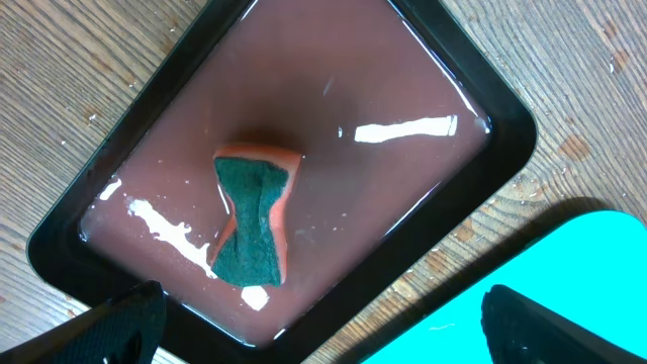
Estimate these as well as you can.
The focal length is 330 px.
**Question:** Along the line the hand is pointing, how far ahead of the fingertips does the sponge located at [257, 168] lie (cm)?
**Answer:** ~10.6 cm

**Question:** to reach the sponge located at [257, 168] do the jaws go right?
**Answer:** no

